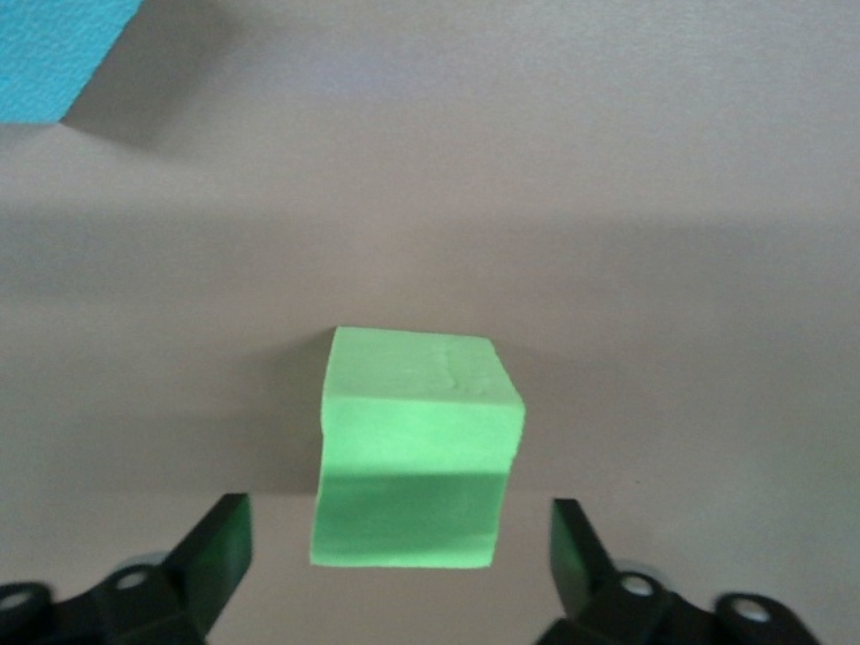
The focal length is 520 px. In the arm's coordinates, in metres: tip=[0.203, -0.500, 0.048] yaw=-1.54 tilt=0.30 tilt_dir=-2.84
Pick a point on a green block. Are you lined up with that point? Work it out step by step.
Green block: at (414, 450)
Spot straight below the gripper: (401, 525)
Gap right in the image ~ 0.004 m
Gap up in the image ~ 0.040 m
Image right, in the arm's axes = (cos(yaw), sin(yaw)) = (cos(-1.54), sin(-1.54)) = (0.031, -1.000)
Image up, in the arm's axes = (-sin(yaw), cos(yaw)) = (1.000, 0.031)
Move = gap right * image right + gap up * image up = 0.004 * (0.031, -1.000) + 0.040 * (1.000, 0.031) = (0.040, -0.003) m
New position = tip + move = (0.203, -0.500) + (0.040, -0.003) = (0.243, -0.503) m
Length of the move = sqrt(0.040**2 + (-0.003)**2) = 0.040 m
Lined up (within 0.02 m)? 0.040 >= 0.02, so no
